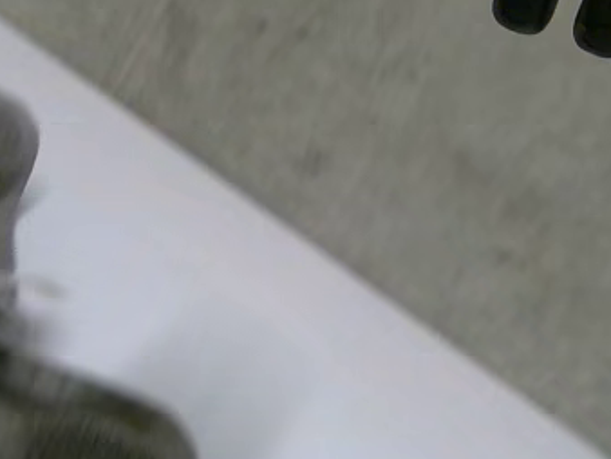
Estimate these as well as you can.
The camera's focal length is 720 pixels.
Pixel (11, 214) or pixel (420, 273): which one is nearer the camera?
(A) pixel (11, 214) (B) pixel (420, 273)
A
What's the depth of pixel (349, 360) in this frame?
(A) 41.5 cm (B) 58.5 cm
B
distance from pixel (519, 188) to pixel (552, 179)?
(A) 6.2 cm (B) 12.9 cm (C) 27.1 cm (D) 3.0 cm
D
